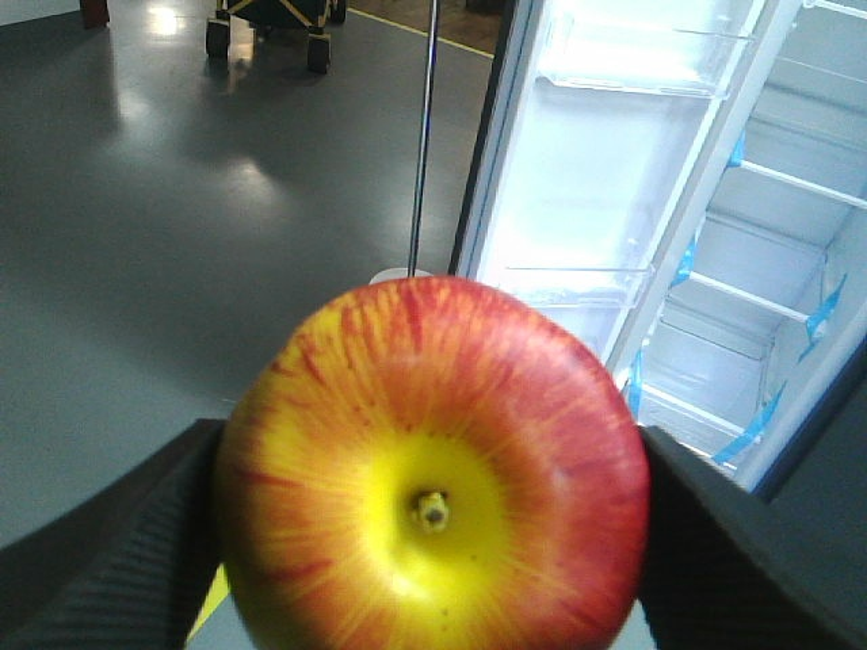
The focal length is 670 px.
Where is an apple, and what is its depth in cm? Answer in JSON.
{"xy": [431, 484], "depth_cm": 9.7}
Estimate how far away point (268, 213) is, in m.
2.50
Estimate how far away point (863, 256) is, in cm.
129.1
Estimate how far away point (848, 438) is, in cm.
120.1
